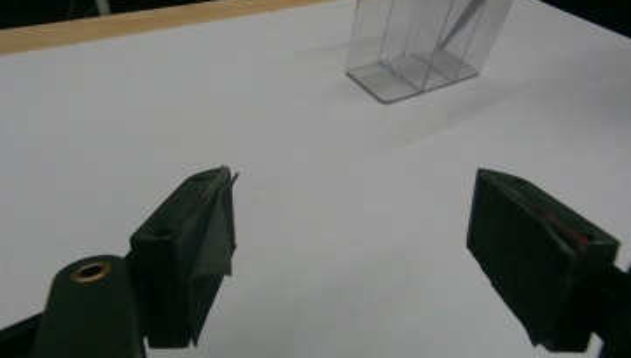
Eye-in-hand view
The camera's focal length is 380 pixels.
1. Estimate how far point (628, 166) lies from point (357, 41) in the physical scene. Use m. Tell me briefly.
Taking depth into account, point (357, 41) and point (628, 166) are 0.234m apart.
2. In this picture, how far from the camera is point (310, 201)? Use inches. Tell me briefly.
The distance from the camera to point (310, 201) is 9.1in.
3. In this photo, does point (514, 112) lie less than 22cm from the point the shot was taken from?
Nope.
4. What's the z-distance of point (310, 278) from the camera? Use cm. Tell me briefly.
The estimated depth of point (310, 278) from the camera is 19.5cm.
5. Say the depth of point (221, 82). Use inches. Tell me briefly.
Point (221, 82) sits 12.3in from the camera.
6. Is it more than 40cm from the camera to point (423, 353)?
Nope.
